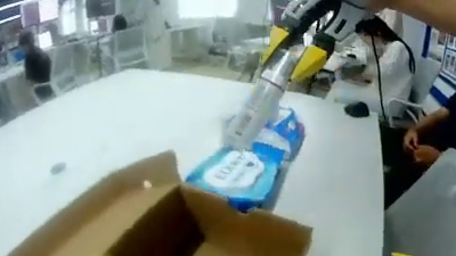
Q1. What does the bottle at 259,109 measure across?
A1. Width-wise, the bottle at 259,109 comes in at 34 mm.

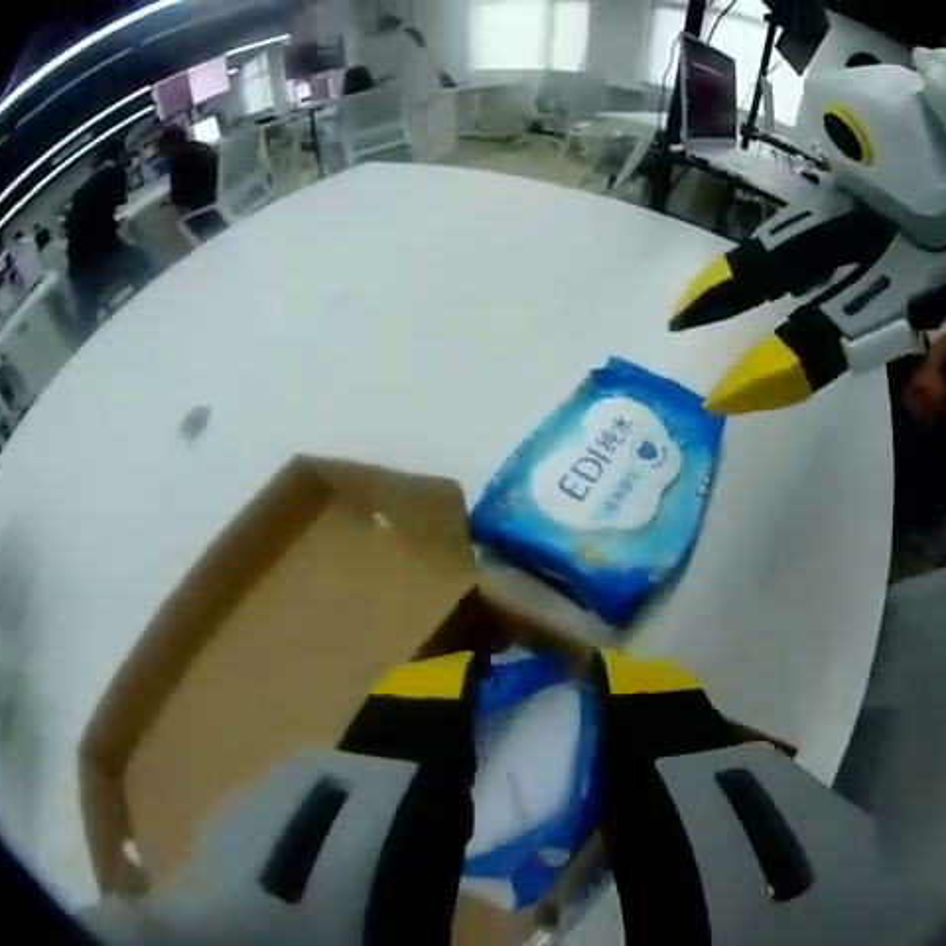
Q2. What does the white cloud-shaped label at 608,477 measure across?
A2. Width-wise, the white cloud-shaped label at 608,477 comes in at 72 mm.

